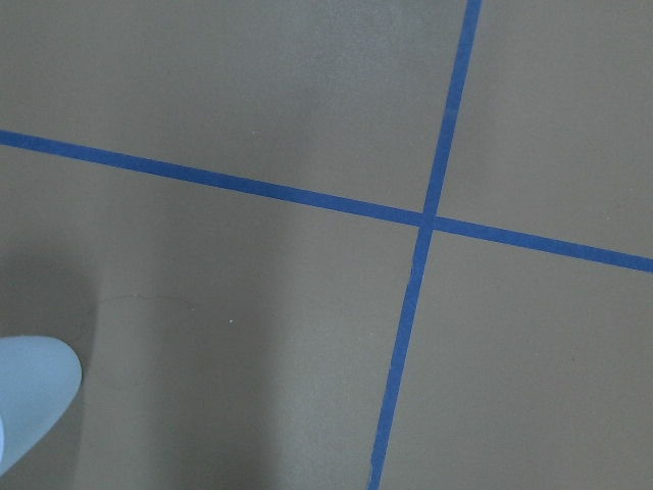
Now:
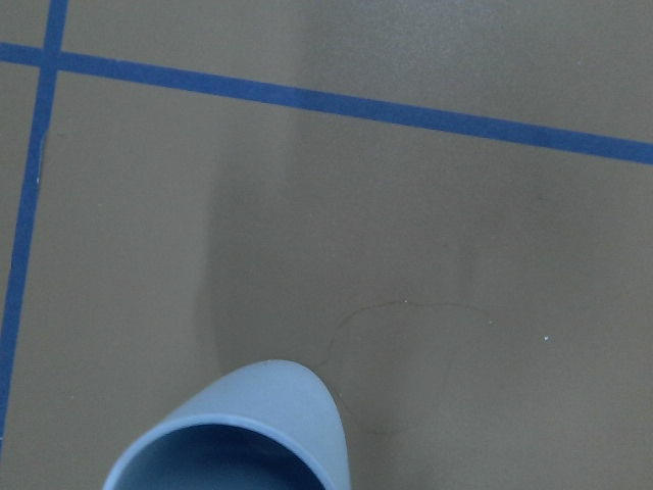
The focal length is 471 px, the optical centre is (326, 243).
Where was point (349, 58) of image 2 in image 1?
[93, 124]
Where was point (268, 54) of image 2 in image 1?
[35, 118]
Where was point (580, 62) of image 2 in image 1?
[250, 134]
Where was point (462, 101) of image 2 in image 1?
[171, 157]
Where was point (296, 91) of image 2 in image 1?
[55, 145]
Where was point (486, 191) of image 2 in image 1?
[188, 219]
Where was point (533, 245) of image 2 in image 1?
[221, 257]
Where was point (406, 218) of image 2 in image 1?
[134, 237]
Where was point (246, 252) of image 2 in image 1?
[20, 258]
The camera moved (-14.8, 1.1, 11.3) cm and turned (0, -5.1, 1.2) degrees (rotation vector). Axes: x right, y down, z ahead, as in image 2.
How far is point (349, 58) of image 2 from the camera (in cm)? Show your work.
Match in image 1: (93, 124)
Lens distortion: small
Corrected for the turn = (93, 124) rotated by (0, 5.1, -1.2) degrees = (141, 133)
Shift in x = 141 - 349 = -208 px
Pixels from centre = 141 - 326 = -185 px
Depth = (focal length * move right - pixels from centre * move ahead) / shift = (471 * (-14.8) - (-185) * 11.3) / (-208) = (-6970.8 - (-2090.5)) / (-208) = -4880.3 / (-208) = 23.5 cm
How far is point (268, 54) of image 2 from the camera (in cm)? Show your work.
Match in image 1: (35, 118)
Lens distortion: small
Corrected for the turn = (35, 118) rotated by (0, 5.1, -1.2) degrees = (88, 129)
Shift in x = 88 - 268 = -180 px
Pixels from centre = 88 - 326 = -238 px
Depth = (focal length * move right - pixels from centre * move ahead) / shift = (471 * (-14.8) - (-238) * 11.3) / (-180) = (-6970.8 - (-2689.4)) / (-180) = -4281.4 / (-180) = 23.8 cm
